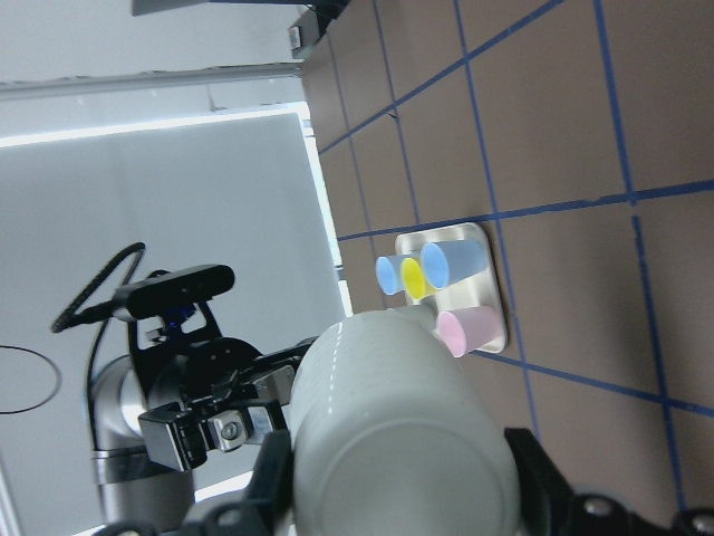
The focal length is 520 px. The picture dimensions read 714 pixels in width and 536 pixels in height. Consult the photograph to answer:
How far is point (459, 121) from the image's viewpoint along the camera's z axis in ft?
2.71

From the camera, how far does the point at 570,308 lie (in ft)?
2.28

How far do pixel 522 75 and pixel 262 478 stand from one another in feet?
2.22

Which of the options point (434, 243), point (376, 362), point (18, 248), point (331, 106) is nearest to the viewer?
point (376, 362)

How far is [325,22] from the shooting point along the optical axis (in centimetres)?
120.9

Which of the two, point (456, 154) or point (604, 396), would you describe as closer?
point (604, 396)

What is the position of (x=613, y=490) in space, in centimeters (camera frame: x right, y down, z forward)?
(34.2, 30.1, 69.8)

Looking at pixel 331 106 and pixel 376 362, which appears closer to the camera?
pixel 376 362

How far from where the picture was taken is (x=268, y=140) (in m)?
2.49

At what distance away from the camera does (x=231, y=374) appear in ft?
1.10

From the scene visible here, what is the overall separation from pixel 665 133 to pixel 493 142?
268mm

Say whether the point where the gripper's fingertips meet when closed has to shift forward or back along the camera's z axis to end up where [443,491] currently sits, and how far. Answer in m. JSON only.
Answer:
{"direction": "back", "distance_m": 0.031}

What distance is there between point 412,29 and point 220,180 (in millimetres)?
1696

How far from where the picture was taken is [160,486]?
41.8cm

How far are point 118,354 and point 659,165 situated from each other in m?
0.55

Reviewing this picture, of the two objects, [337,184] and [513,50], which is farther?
[337,184]

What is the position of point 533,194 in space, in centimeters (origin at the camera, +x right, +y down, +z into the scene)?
(23.9, -10.0, 71.2)

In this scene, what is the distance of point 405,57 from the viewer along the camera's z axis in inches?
36.45

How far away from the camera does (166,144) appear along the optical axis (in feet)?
7.62

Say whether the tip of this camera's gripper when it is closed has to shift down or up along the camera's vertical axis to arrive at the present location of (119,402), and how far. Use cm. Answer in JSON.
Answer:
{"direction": "down", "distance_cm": 4.6}

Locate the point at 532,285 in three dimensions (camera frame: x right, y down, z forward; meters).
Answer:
(0.252, 0.025, 0.755)

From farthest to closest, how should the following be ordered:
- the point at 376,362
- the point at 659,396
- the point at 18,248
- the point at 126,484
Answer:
the point at 18,248
the point at 659,396
the point at 126,484
the point at 376,362

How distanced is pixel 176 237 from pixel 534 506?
7.841 feet

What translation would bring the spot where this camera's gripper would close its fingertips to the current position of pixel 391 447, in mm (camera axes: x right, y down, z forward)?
(-4, -14, -33)

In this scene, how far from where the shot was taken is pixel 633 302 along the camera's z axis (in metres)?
0.60

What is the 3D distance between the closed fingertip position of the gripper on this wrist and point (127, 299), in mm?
250

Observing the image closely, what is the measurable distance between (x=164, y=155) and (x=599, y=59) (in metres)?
2.10
